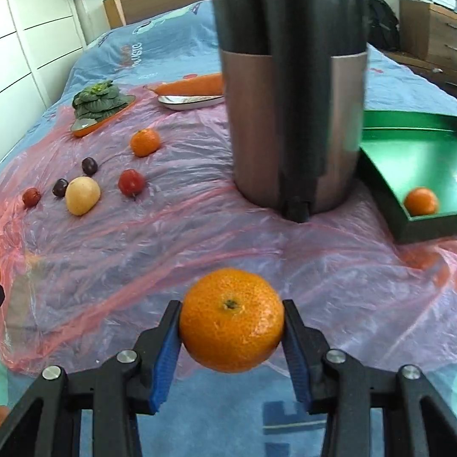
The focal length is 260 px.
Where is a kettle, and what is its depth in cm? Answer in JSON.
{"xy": [291, 18], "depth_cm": 8.3}
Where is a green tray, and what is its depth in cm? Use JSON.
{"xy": [447, 155], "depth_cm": 27.1}
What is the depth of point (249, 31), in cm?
13.9
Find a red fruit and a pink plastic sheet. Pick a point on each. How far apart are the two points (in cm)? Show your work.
Red fruit: at (130, 182), depth ~ 29.6 cm
Pink plastic sheet: at (85, 284), depth ~ 22.8 cm
Gap in the image plane ~ 11.5 cm
Depth gap = 29.6 - 22.8 = 6.8 cm
Distance = sqrt(gap in the image plane**2 + depth gap**2) = sqrt(11.5**2 + 6.8**2) = 13.4 cm
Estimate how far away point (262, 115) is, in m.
0.191
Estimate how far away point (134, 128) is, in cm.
41.9
